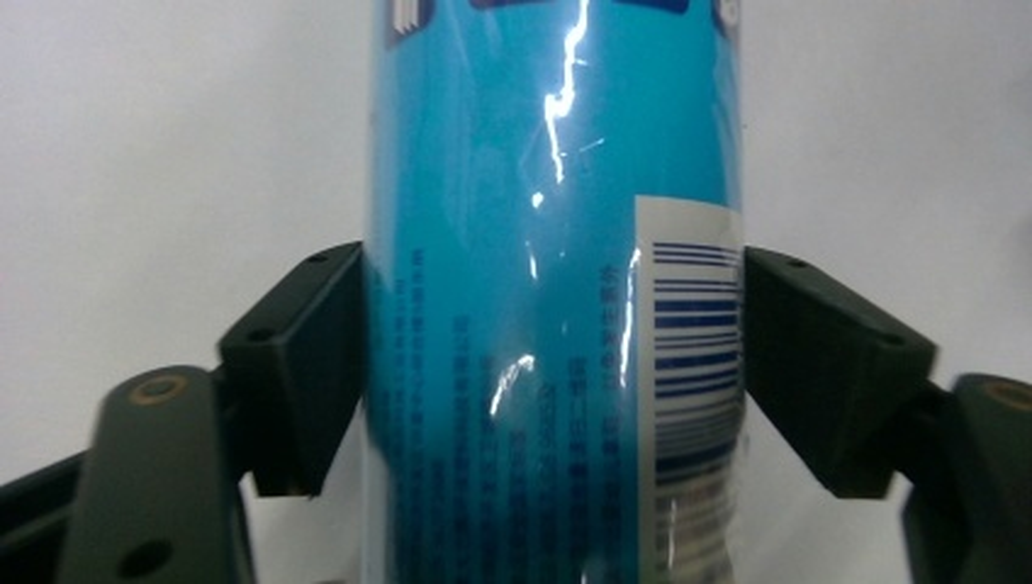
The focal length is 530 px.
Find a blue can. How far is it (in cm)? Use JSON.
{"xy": [553, 242], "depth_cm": 6.6}
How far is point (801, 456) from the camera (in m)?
0.083
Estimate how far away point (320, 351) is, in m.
0.077
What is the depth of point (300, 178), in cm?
11.5
